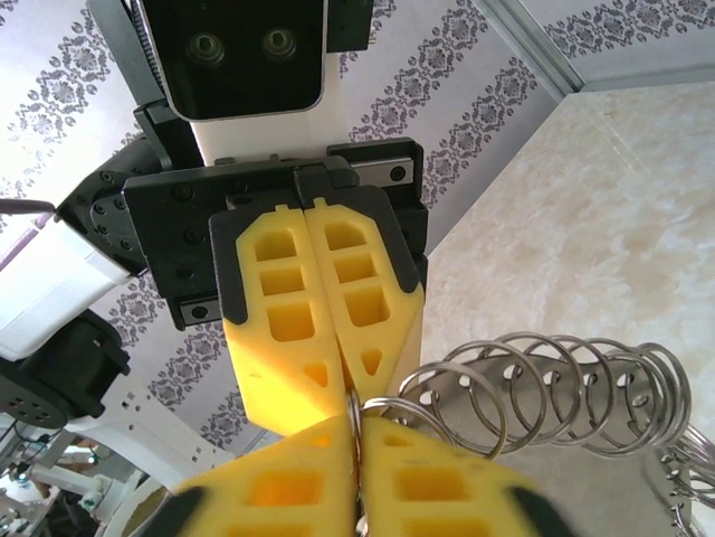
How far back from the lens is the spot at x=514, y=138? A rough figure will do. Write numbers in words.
seventy-nine centimetres
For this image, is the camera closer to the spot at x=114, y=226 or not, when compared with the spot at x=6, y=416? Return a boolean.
true
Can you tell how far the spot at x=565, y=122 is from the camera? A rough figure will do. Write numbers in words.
sixty-eight centimetres
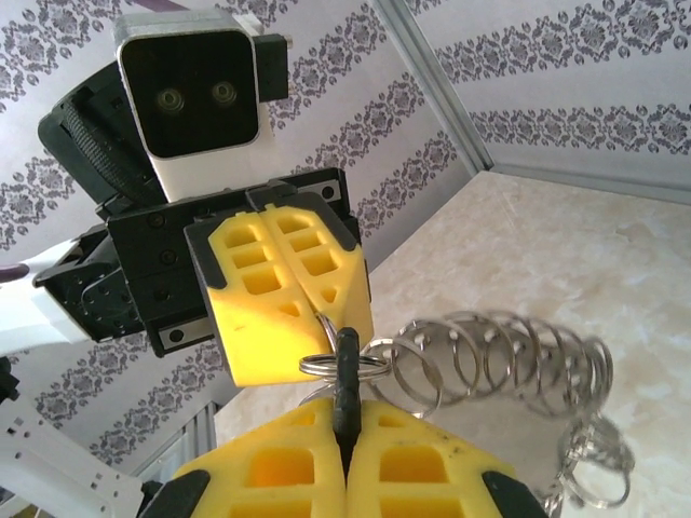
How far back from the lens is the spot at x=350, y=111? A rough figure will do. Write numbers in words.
seventy-seven centimetres
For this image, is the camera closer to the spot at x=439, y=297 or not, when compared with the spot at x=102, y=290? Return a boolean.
false
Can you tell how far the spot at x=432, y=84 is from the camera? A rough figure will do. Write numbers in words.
seventy-nine centimetres
